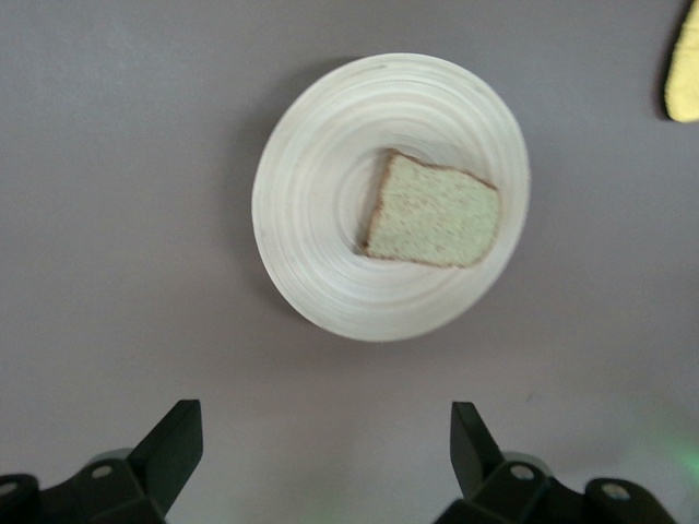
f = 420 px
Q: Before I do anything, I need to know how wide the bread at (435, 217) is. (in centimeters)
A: 14.1 centimetres
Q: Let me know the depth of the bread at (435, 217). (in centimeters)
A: 46.4 centimetres
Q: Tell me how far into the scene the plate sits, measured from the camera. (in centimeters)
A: 42.5 centimetres
